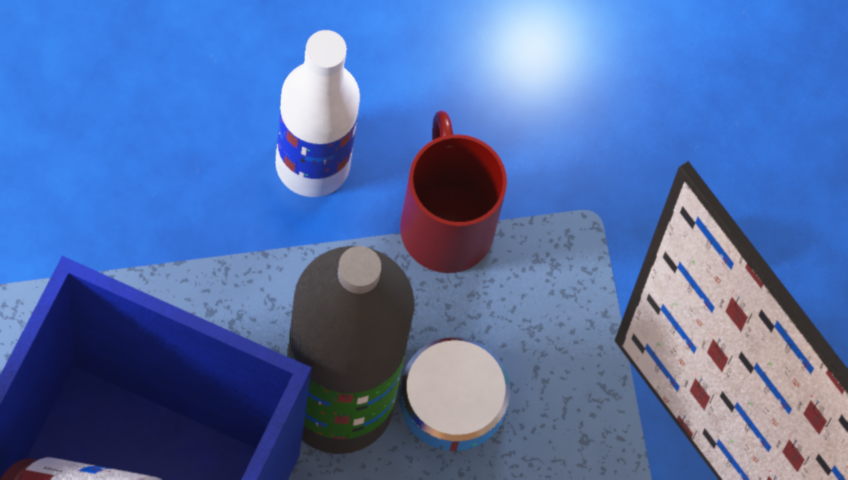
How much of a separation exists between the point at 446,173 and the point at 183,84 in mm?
229

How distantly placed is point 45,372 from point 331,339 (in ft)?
0.820

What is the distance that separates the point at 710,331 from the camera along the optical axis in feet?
8.564

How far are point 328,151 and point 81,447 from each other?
29.9cm

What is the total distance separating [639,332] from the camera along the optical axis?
9.034 ft

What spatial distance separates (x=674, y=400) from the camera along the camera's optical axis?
9.094ft

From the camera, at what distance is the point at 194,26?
2992mm

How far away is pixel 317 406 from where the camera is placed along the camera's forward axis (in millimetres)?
2777

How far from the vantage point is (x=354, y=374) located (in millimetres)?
2689

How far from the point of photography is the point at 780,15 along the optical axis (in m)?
3.033

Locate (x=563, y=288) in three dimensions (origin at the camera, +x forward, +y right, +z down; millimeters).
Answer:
(2936, 111, 39)

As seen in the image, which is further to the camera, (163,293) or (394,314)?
(163,293)

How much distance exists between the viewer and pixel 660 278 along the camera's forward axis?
2.641 m

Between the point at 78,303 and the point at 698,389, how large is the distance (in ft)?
1.520

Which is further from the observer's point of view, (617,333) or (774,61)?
(774,61)

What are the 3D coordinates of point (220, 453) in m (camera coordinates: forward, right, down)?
(2.865, -0.158, 0.166)

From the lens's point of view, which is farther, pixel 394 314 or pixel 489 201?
pixel 489 201
